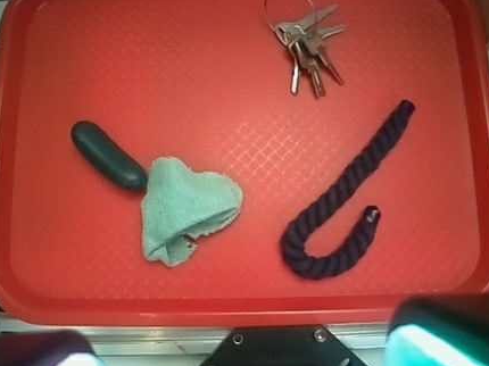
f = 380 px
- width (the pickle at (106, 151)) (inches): 0.9
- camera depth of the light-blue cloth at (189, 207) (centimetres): 25.9
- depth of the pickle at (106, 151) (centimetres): 27.5
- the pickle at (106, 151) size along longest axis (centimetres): 7.1
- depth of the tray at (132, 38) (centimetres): 30.2
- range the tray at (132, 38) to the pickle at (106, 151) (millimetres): 101
